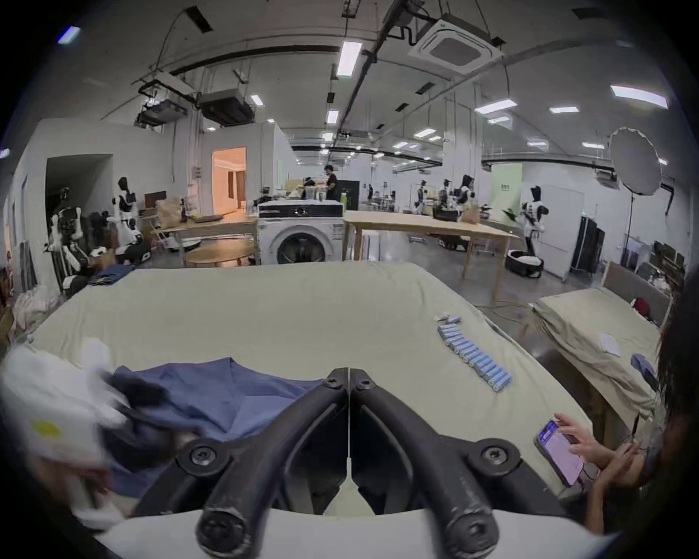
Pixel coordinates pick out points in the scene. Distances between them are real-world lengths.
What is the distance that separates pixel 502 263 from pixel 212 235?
2.67m

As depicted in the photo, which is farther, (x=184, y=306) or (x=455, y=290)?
(x=455, y=290)

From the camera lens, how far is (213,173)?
4.90 meters

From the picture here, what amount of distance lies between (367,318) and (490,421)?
1.395 feet

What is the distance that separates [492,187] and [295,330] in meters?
5.50

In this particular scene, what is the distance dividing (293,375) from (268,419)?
0.423ft

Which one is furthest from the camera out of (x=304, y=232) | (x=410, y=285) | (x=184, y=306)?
(x=304, y=232)

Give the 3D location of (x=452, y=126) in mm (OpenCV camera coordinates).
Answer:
(3126, -4632, 4766)

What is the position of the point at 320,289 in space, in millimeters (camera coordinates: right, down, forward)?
(-107, 38, 770)

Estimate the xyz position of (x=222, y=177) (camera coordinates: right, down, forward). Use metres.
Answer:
(-4.077, -3.281, 5.424)

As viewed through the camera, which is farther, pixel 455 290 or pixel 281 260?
pixel 455 290

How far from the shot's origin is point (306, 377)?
400 mm

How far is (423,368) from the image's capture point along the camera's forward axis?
43.1cm

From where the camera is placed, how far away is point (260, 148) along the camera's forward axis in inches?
193.26

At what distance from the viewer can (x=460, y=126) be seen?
461.9 cm

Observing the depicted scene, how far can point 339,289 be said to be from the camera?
78.4cm

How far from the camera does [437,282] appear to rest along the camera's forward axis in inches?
35.05

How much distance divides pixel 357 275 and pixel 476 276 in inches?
94.00

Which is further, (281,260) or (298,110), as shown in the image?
(298,110)

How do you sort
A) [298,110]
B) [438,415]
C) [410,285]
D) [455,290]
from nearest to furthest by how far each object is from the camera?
[438,415] → [410,285] → [455,290] → [298,110]

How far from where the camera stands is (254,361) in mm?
423

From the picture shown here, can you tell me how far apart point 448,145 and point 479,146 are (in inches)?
39.86

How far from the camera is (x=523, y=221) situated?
8.838ft
